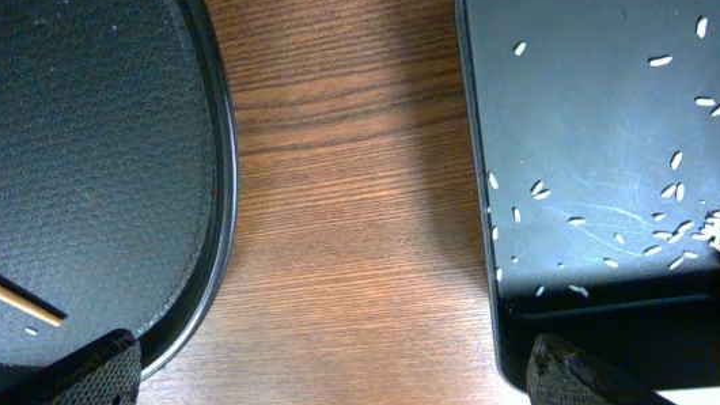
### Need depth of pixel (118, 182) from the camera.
8 inches.

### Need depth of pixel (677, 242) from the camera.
8 inches.

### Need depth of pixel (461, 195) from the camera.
8 inches.

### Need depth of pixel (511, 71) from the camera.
7 inches.

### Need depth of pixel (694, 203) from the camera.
8 inches.

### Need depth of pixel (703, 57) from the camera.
7 inches.

